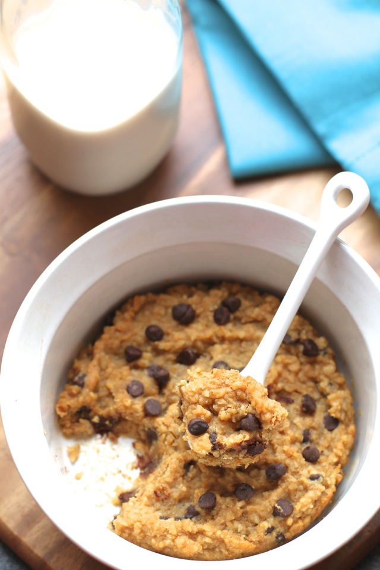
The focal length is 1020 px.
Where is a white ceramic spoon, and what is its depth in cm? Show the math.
Location: (310, 265)
Edge pixels: (253, 377), (356, 174)
Size in the image = √((356 - 253)² + (377 - 174)²) = 228 px
Real size ≈ 8.3 cm
Distance = focal length × real size / size in the image = 1020 × 8.3 / 228 = 37.1 cm
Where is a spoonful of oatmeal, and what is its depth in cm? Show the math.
Location: (242, 395)
Edge pixels: (202, 461), (358, 176)
Size in the image = √((358 - 202)² + (461 - 176)²) = 325 px
Real size ≈ 11.4 cm
Distance = focal length × real size / size in the image = 1020 × 11.4 / 325 = 35.8 cm
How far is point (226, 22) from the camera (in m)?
0.456
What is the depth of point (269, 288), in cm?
41.0
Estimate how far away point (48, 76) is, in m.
0.384
